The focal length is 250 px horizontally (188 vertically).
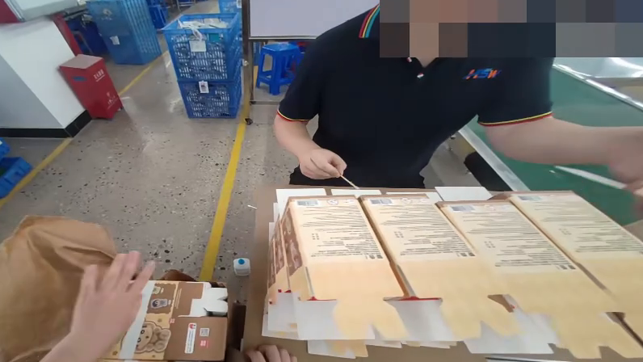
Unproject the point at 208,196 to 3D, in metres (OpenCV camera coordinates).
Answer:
(-0.670, 0.106, 1.419)

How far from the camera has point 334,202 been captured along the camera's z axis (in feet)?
0.914

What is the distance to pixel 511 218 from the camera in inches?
12.05

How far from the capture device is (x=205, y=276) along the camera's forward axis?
1.047 meters

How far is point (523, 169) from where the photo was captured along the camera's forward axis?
0.848m

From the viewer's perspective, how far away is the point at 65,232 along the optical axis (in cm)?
29.1

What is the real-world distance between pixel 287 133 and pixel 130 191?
4.172 feet

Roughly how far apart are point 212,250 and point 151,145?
1.237m

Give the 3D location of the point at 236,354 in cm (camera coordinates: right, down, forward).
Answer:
(-12.1, 35.7, 32.9)

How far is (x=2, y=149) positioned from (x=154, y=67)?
2.116 m

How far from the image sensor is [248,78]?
1857 millimetres

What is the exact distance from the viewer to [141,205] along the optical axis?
4.161 ft

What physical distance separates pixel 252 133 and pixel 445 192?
6.184ft

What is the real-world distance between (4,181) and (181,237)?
145.9 centimetres

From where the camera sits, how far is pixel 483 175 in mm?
904

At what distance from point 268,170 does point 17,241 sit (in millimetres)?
1522

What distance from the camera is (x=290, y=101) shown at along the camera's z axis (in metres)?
0.731

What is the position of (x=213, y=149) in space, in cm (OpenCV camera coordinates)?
(-79.1, -33.1, 180.2)
